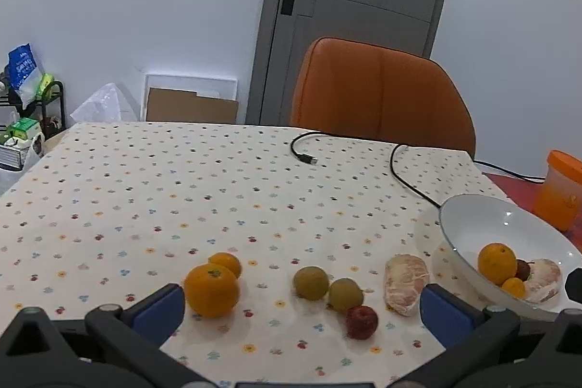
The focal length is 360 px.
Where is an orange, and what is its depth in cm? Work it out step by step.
Pixel: (210, 285)
Edge pixels: (207, 263), (216, 317)
Size in the image = √((216 − 207)² + (317 − 263)²) = 55 px
Actual size ≈ 3.6 cm
Depth = focal length × actual size ÷ size in the image = 360 × 3.6 ÷ 55 = 23.6 cm
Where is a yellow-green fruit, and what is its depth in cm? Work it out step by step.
Pixel: (311, 281)
Edge pixels: (293, 283), (329, 283)
Size in the image = 329 − 293 = 36 px
Actual size ≈ 2.6 cm
Depth = focal length × actual size ÷ size in the image = 360 × 2.6 ÷ 36 = 26.0 cm
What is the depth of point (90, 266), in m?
0.241
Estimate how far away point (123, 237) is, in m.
0.280
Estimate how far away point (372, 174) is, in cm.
47.5
